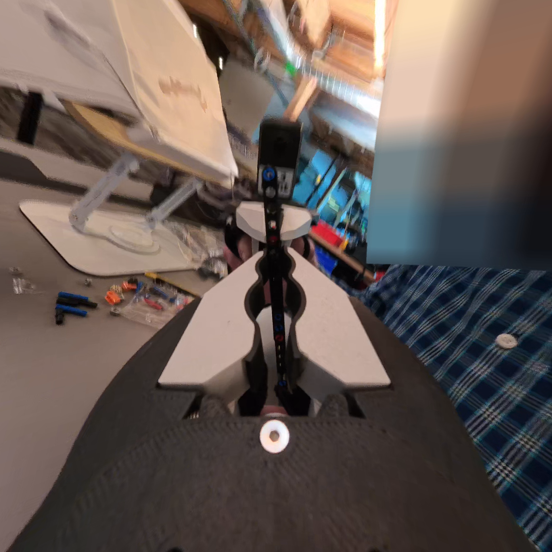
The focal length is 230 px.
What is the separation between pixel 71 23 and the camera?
0.581 ft

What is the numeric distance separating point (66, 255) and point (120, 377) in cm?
30.4

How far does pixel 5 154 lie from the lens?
1.282 ft

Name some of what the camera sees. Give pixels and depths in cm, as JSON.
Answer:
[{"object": "black lego beam", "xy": [276, 298], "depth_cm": 13.8}, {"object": "table", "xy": [44, 373], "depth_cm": 17.5}]

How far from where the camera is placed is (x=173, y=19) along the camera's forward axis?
0.332 meters

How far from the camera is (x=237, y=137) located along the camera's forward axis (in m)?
0.587

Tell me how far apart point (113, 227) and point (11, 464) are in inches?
12.77

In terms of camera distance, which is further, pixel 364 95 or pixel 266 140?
pixel 364 95

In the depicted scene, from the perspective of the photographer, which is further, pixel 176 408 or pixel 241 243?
pixel 241 243

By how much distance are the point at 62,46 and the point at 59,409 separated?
0.272 meters

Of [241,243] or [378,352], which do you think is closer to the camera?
[378,352]

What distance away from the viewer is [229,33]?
476.6cm

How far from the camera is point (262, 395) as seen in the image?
21.3 cm

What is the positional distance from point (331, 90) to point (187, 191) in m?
4.633

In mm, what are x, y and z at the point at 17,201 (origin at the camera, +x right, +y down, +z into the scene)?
(-349, -101, 312)

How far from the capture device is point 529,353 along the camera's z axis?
6.69 inches

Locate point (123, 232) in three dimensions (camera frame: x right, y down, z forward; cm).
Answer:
(-24.9, -7.2, 37.9)

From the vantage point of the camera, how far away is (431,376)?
0.065m
